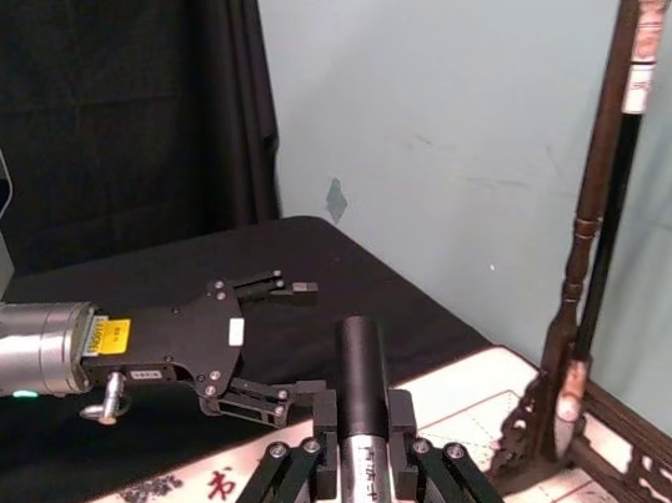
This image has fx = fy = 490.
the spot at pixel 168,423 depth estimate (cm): 40.3
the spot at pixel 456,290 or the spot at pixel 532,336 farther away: spot at pixel 456,290
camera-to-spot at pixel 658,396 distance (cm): 35.8
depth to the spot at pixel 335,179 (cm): 73.2
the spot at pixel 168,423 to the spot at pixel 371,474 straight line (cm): 30.5
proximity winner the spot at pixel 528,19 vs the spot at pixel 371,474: spot at pixel 371,474
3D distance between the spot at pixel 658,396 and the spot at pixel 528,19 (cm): 30.7
